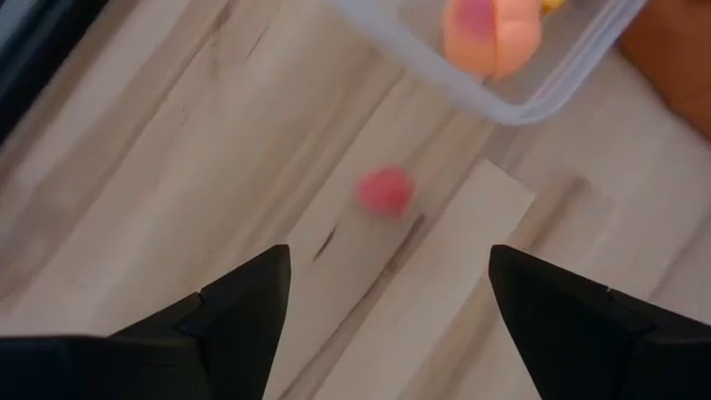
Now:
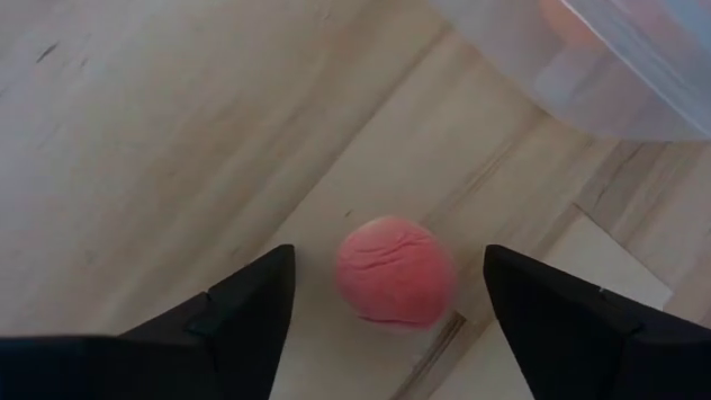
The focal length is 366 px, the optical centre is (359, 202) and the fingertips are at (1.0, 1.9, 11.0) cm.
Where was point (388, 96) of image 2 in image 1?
[379, 110]
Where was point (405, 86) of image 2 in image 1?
[386, 104]
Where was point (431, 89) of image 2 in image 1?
[398, 103]
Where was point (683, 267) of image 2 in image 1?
[541, 180]
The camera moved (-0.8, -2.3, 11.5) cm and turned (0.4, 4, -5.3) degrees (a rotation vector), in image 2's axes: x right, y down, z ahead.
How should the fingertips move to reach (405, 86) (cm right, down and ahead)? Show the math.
Match in image 1: (386, 104)
Lens distortion: small
With the camera's turn undone = (386, 104) rotated by (-0.4, -4, 5.3) degrees = (369, 109)
Shift in x = 369 - 405 = -36 px
Pixels from centre = 369 - 359 = 10 px
Depth = (focal length · move right - pixels from centre · move ahead) / shift = (366 · (-0.8) - 10 · 11.5) / (-36) = (-292.8 - 115) / (-36) = -407.8 / (-36) = 11.3 cm
Right of the camera = (x - centre x) · depth / focal length = (405 - 359) · 11.3 / 366 = 1.4 cm
Down from the camera = (y - centre y) · depth / focal length = (86 - 202) · 11.3 / 366 = -3.6 cm
From the fingertips = (right, down, depth) - fingertips = (1.4, -3.6, 11.3) - (1.0, 1.9, 11.0) = (0.4, -5.5, 0.3) cm
Is that point where the fingertips would close? no
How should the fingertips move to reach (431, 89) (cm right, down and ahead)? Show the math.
Match in image 1: (398, 103)
Lens distortion: small
With the camera's turn undone = (398, 103) rotated by (-0.4, -4, 5.3) degrees = (381, 109)
Shift in x = 381 - 431 = -50 px
Pixels from centre = 381 - 359 = 22 px
Depth = (focal length · move right - pixels from centre · move ahead) / shift = (366 · (-0.8) - 22 · 11.5) / (-50) = (-292.8 - 253) / (-50) = -545.8 / (-50) = 10.9 cm
Right of the camera = (x - centre x) · depth / focal length = (431 - 359) · 10.9 / 366 = 2.1 cm
Down from the camera = (y - centre y) · depth / focal length = (89 - 202) · 10.9 / 366 = -3.4 cm
From the fingertips = (right, down, depth) - fingertips = (2.1, -3.4, 10.9) - (1.0, 1.9, 11.0) = (1.1, -5.3, -0.1) cm
Is that point where the fingertips would close? no
